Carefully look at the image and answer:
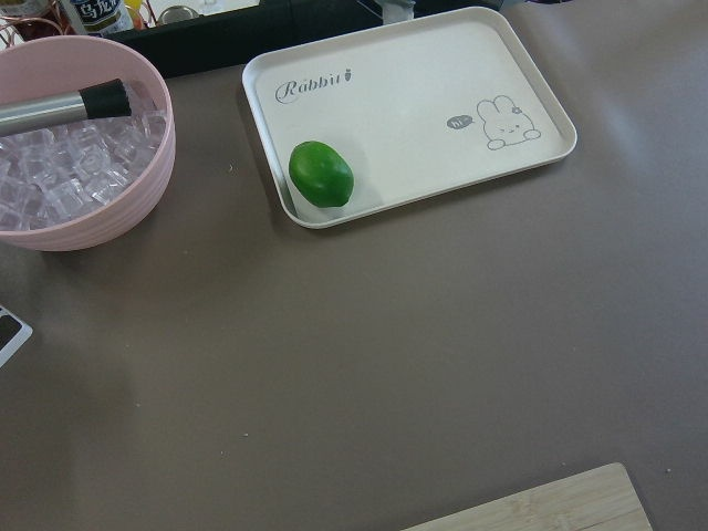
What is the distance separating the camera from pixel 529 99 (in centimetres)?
55.4

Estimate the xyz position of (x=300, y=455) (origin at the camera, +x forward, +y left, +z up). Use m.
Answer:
(0.400, 0.042, -0.145)

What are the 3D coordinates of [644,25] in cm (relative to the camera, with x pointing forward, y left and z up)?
(60.4, -34.2, 28.6)

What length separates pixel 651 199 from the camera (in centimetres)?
50.4

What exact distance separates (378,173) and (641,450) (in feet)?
1.082

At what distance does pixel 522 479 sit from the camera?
395 millimetres

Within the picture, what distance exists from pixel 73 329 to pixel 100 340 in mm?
27

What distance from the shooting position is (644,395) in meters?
0.424

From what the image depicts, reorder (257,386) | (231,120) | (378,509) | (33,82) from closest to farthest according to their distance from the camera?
(378,509)
(257,386)
(33,82)
(231,120)

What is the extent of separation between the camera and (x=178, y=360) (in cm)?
43.0

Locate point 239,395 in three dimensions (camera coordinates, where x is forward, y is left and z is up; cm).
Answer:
(41.8, 9.3, -10.3)

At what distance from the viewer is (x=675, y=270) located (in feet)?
1.549

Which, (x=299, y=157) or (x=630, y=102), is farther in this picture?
(x=630, y=102)

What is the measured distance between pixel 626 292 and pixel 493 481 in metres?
0.209

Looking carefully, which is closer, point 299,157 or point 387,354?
point 387,354

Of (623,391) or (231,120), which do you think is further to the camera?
(231,120)

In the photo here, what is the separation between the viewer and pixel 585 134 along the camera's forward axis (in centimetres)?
53.5

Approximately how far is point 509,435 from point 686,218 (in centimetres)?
28.2

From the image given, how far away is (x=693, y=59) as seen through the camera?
1.915 ft

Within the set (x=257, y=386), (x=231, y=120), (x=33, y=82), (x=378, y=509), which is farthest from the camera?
(x=231, y=120)

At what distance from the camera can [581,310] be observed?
1.491 feet

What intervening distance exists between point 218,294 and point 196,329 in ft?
0.116

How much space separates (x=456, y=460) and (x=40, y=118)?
433mm
